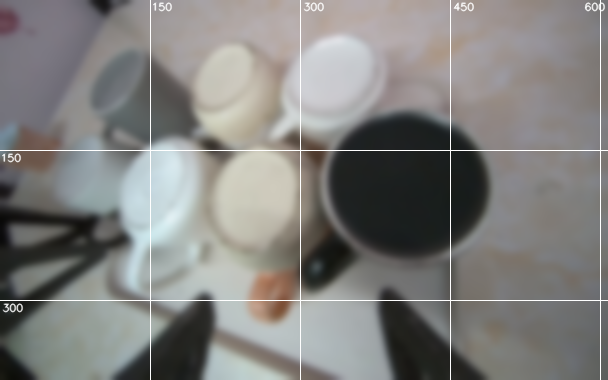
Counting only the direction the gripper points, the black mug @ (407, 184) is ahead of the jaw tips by 3.2 cm.
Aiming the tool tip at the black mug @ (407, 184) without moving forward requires 5.8 cm right and 3.8 cm up.
